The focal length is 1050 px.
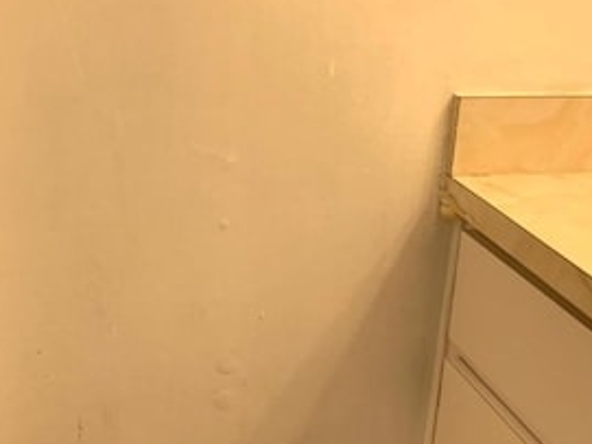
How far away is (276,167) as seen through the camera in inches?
58.1

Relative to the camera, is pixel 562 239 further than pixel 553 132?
No

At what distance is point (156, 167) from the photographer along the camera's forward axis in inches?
56.5

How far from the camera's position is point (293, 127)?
4.81ft

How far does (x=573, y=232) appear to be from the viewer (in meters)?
1.29

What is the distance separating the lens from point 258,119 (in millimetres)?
1448

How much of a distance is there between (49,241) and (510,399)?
64cm

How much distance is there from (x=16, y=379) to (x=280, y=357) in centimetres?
39

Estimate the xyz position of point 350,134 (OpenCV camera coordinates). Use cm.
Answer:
(7, -12, 149)

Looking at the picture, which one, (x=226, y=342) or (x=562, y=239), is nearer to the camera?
(x=562, y=239)

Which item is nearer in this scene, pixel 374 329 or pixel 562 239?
pixel 562 239

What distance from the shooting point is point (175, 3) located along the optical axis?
4.51 feet

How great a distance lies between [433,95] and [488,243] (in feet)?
0.71

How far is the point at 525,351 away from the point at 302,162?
0.39 m

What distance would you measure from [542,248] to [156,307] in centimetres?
54

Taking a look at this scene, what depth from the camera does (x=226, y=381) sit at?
1560 mm

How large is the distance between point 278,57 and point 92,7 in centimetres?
25

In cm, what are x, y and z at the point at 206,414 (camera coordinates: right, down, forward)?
(-13, 29, 157)

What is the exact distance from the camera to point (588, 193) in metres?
1.46

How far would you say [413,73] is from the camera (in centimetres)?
148

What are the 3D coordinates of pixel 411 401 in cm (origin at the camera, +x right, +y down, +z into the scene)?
(18, 28, 165)
